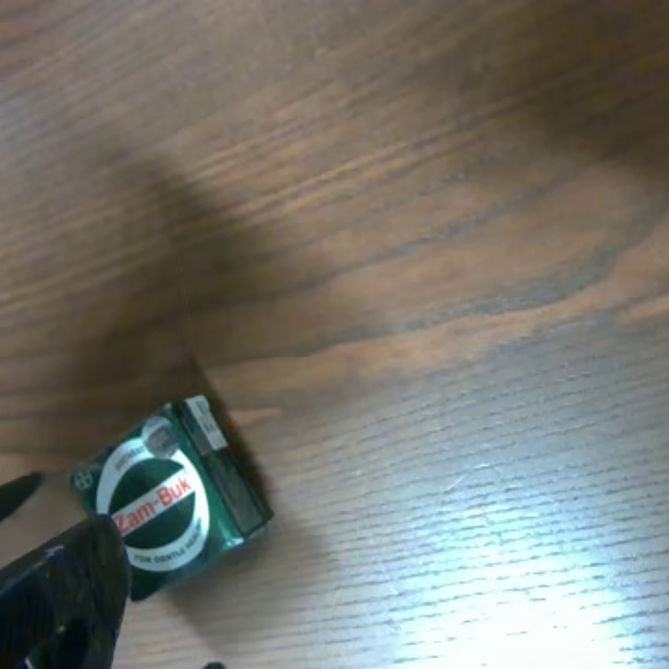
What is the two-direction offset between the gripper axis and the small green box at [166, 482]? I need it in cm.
9.9 to the left / 8.4 down

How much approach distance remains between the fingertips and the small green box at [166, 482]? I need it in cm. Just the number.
12.2

